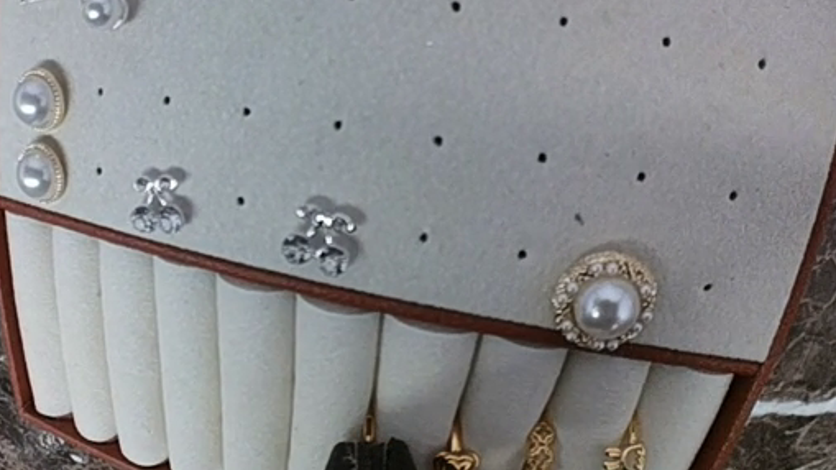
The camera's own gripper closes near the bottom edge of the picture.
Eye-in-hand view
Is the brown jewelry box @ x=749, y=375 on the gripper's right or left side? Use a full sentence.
To bring the tool in line with the brown jewelry box @ x=749, y=375, nudge it right.
